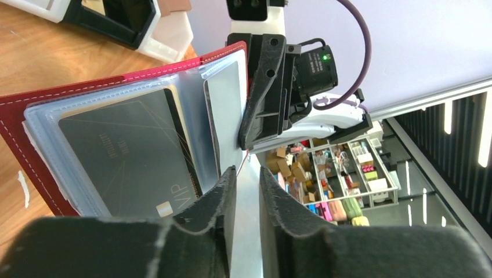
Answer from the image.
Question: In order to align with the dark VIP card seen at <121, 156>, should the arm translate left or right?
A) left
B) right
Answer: A

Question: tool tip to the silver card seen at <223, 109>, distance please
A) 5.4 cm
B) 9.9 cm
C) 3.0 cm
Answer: A

